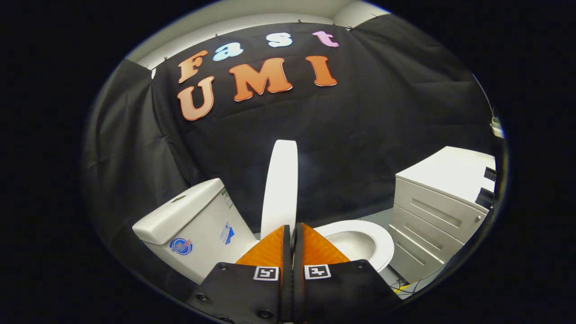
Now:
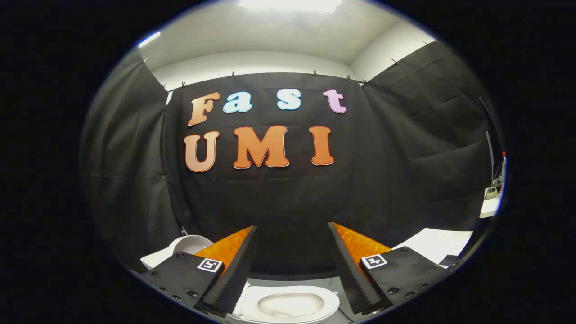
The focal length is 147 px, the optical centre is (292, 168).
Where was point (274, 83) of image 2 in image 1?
[261, 32]
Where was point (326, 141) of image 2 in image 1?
[325, 67]
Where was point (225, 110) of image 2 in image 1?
[215, 59]
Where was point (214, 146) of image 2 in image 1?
[211, 89]
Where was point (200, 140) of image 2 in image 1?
[194, 89]
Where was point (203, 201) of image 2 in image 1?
[208, 147]
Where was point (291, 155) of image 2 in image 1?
[292, 80]
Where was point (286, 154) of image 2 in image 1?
[288, 78]
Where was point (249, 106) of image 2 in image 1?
[240, 50]
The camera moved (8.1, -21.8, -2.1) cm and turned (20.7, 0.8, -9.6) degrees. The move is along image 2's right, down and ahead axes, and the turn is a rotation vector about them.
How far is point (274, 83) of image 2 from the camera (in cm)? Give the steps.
Match in image 1: (261, 32)
Lens distortion: too large to triangulate
Depth by eye ≈ 118.0 cm
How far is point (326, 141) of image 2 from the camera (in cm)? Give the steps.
Match in image 1: (325, 67)
Lens distortion: too large to triangulate
Depth by eye ≈ 107.2 cm
